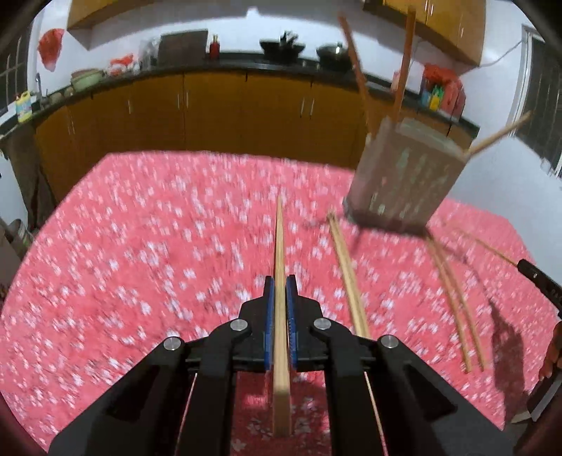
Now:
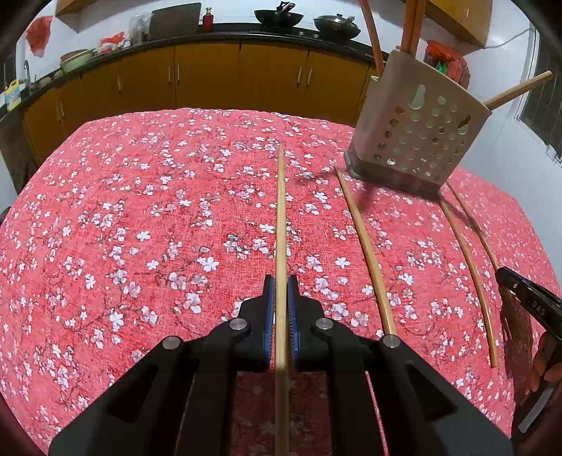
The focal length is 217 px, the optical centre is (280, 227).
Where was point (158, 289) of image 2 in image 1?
[206, 314]
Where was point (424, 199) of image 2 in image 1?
[410, 236]
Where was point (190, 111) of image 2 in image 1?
[210, 156]
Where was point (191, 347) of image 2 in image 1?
on the gripper
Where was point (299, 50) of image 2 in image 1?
[302, 82]
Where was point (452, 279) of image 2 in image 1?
[429, 302]
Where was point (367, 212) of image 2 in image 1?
[359, 253]
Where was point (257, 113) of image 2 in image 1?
[270, 161]
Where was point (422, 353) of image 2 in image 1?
hidden
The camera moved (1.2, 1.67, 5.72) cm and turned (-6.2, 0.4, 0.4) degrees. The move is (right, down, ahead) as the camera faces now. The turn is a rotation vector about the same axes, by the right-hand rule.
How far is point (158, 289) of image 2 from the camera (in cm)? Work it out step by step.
Match in image 1: (206, 314)
Lens distortion: too large to triangulate
Estimated depth ~ 11.5 cm
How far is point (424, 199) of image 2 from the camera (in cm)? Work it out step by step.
Match in image 1: (410, 236)
Lens distortion: too large to triangulate
Estimated depth ~ 22.5 cm
